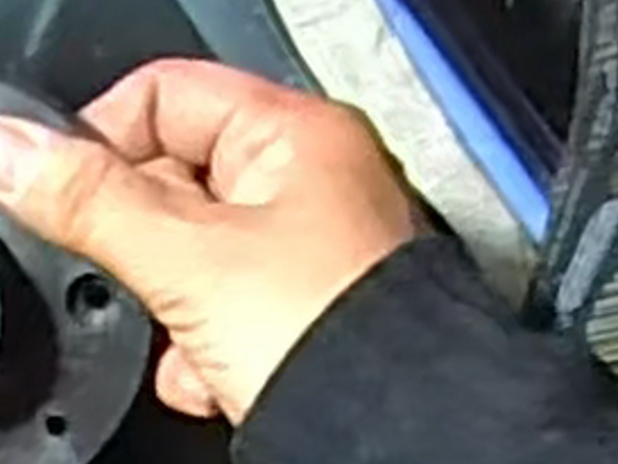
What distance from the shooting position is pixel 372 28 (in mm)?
462

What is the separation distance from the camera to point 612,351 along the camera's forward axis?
368 mm

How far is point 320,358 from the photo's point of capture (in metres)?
0.320

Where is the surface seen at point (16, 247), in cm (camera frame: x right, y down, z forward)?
(-6.3, 0.3, 36.1)

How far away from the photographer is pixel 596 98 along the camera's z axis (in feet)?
1.257

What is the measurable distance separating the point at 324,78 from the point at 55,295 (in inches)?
5.20

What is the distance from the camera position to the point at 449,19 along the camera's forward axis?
743 millimetres

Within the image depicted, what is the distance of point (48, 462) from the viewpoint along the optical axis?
36.8 cm

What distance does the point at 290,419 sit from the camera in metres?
0.320

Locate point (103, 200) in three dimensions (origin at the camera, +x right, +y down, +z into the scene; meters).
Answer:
(-0.042, -0.006, 0.340)

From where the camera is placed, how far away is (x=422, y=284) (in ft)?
1.062

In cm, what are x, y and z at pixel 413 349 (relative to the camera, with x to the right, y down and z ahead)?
(1.9, 2.2, 31.8)

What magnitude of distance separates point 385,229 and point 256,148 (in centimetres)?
3.8

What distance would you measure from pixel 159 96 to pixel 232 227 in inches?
1.91

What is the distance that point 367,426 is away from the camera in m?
0.315
